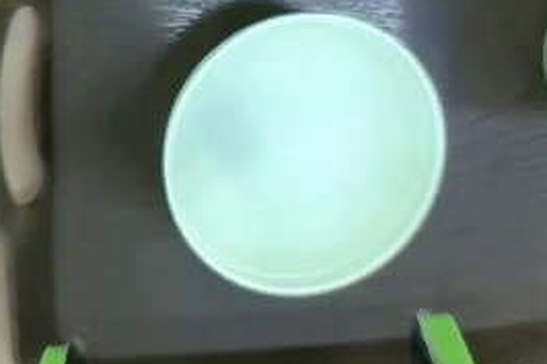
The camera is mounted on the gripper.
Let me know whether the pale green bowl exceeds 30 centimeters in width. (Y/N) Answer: N
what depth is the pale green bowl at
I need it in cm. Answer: approximately 32.2 centimeters
